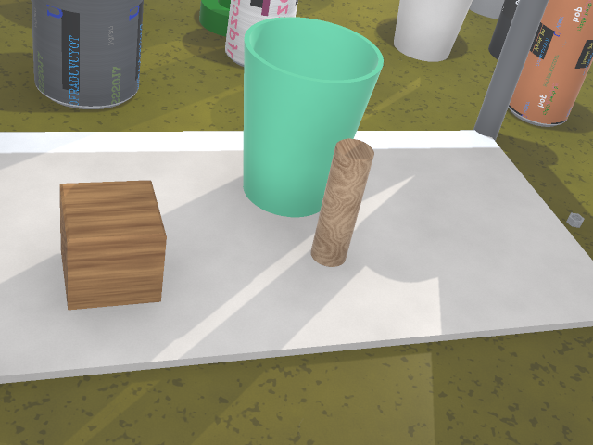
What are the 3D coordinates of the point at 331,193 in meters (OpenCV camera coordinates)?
(0.019, -0.016, 0.429)

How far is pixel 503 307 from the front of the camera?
45.6cm

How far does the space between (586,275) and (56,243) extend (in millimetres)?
320

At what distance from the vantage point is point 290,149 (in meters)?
0.452

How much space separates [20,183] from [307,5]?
0.394 m

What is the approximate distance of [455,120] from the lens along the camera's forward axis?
635 mm

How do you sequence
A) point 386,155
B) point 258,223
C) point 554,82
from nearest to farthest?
point 258,223 → point 386,155 → point 554,82

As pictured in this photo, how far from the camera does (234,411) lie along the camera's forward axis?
372 mm

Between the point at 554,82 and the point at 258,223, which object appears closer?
the point at 258,223

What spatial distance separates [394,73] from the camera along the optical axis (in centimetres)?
68.3

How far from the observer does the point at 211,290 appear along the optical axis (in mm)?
426

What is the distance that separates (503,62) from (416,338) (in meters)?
0.251

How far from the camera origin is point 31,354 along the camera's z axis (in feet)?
1.218

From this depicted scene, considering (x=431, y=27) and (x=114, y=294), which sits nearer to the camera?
(x=114, y=294)

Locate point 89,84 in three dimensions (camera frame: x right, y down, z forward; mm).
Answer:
(-141, -94, 540)

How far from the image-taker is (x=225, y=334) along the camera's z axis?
402mm

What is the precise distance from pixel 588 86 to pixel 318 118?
398 mm
